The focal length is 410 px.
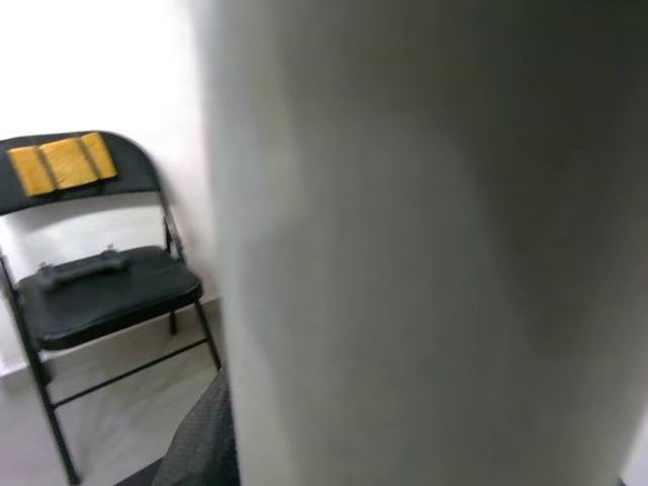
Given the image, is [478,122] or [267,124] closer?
[478,122]

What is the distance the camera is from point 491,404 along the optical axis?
2.90 inches

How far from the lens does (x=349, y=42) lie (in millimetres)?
70

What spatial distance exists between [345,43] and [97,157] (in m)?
1.127

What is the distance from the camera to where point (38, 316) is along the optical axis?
89.2 centimetres

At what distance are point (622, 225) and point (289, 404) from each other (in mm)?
64

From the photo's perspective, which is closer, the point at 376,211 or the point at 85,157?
the point at 376,211

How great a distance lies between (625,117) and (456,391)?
0.167ft

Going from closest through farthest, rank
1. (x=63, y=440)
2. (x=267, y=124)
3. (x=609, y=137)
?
(x=609, y=137) < (x=267, y=124) < (x=63, y=440)

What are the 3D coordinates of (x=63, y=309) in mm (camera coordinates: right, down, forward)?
(-588, 154, 916)

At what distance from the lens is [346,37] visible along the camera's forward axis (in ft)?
0.230

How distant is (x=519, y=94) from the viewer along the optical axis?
0.061 m

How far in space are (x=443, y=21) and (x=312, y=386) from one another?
6.5 cm

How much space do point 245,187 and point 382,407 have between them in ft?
0.162

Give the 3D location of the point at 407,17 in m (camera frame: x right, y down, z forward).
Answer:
(0.014, -0.036, 0.066)

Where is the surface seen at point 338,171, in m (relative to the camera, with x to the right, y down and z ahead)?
(0.003, -0.012, 0.073)

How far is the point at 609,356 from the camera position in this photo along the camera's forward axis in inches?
2.86

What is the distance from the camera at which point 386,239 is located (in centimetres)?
6.9

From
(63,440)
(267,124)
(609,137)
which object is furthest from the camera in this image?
(63,440)

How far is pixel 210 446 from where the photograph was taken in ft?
0.209

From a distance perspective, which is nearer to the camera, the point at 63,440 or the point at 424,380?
the point at 424,380

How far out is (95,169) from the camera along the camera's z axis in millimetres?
1030

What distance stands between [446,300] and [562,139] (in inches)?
1.20
